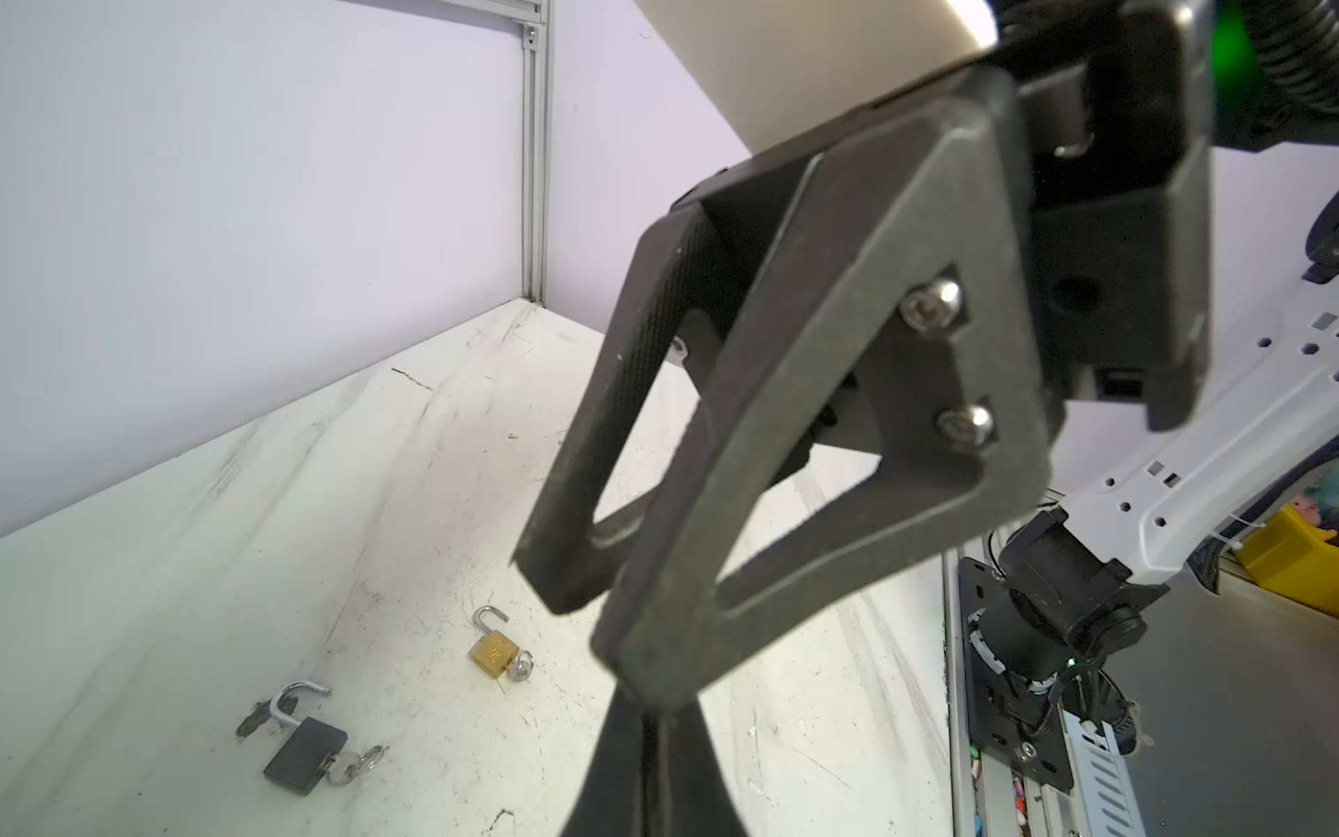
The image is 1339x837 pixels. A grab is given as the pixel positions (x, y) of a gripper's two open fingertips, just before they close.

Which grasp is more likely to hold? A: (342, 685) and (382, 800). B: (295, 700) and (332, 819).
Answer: B

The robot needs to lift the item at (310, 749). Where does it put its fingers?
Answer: [[272, 744], [347, 771]]

